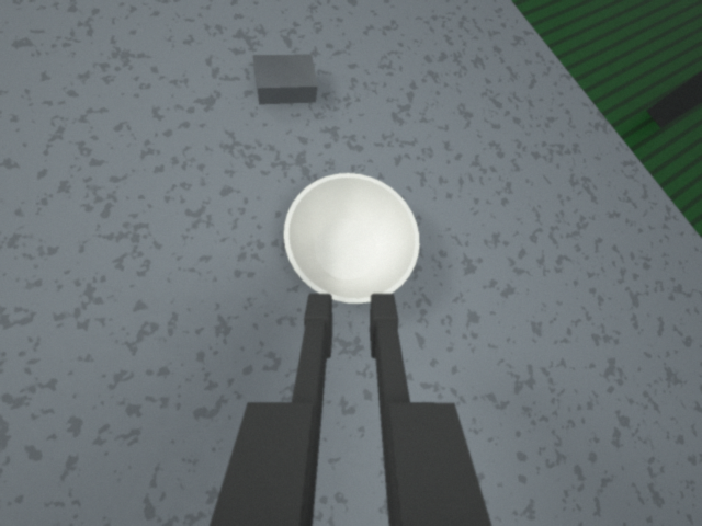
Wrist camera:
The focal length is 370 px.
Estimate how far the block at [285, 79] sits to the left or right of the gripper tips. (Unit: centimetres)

Left 5.1 cm

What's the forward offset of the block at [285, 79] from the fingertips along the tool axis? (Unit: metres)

0.198 m

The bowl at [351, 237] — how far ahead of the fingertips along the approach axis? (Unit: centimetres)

13.1 cm

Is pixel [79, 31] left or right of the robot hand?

Left

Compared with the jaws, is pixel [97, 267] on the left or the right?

Left

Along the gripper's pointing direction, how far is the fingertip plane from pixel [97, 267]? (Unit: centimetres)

9.2 cm

